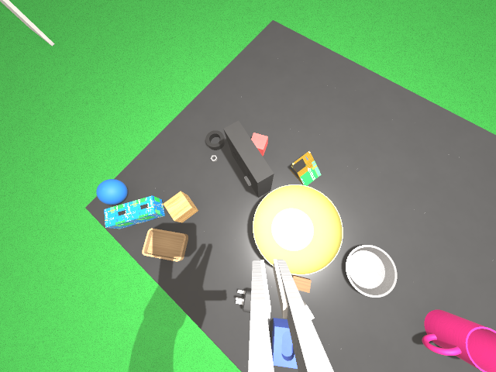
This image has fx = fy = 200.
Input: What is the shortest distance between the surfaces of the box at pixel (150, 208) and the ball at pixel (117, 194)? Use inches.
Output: 0.5 in.
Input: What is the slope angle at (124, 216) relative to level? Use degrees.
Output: 1°.
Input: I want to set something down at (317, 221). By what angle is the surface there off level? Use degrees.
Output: 40°.
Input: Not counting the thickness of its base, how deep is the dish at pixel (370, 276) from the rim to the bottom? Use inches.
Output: 0.8 in.
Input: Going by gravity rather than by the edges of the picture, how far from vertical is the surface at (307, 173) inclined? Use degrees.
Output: 53°.
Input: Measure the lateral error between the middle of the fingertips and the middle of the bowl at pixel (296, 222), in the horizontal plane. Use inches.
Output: 3.3 in.
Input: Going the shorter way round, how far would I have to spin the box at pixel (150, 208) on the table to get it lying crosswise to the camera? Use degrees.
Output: 16°.
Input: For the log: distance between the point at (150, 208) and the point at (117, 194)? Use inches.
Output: 3.9 in.
